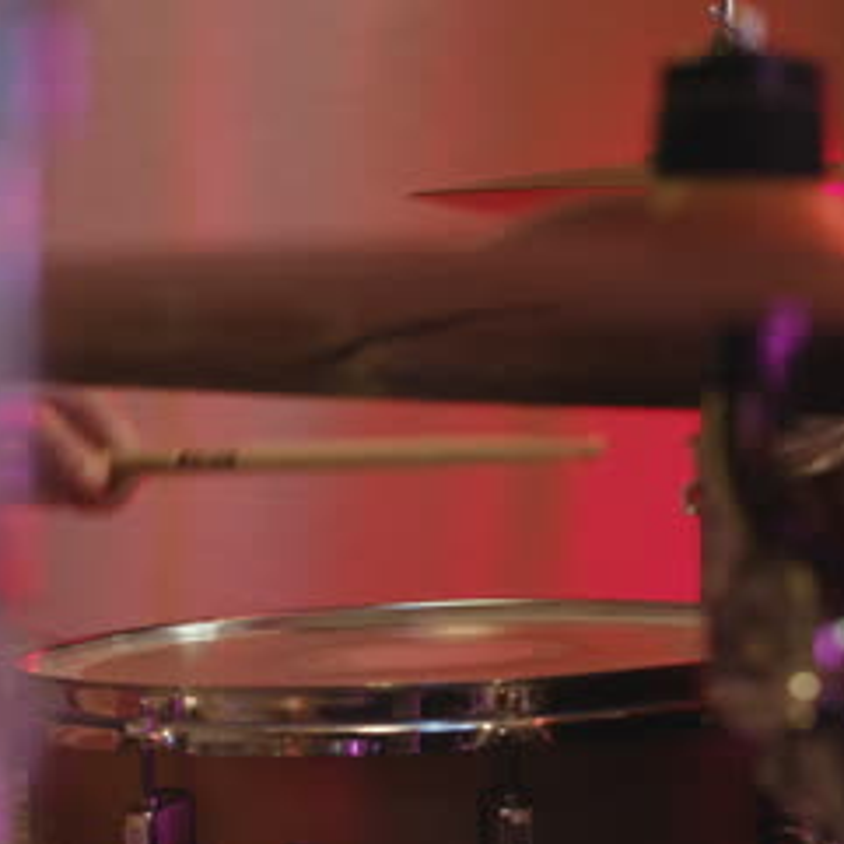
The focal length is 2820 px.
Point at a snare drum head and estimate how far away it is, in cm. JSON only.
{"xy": [383, 670], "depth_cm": 164.9}
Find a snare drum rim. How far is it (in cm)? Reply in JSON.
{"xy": [372, 705], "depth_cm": 146.0}
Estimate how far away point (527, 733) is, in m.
1.455
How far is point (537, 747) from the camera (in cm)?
145.6
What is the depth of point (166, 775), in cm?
148.5
